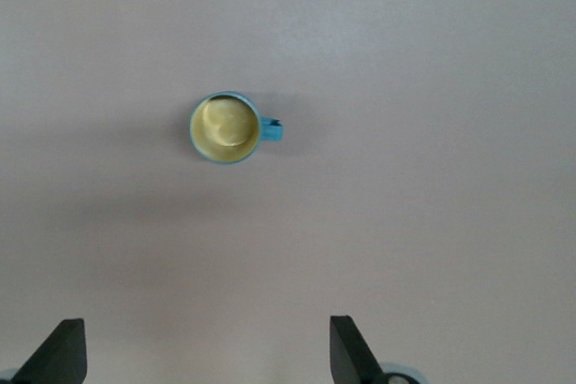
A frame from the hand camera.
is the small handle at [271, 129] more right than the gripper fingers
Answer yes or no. yes
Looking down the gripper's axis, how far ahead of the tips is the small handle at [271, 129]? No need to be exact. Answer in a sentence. Along where the gripper points, the separation between its tips and the small handle at [271, 129] is 37 cm.
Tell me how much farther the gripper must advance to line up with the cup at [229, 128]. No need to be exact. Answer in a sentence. The forward distance from the fingertips along the gripper's pointing direction to the cup at [229, 128] is 40 cm.
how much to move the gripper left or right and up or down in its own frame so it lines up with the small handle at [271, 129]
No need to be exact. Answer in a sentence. To center the small handle at [271, 129] on the tool axis, the gripper moves 6 cm right and 7 cm up.
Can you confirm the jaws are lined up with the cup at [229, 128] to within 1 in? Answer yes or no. no
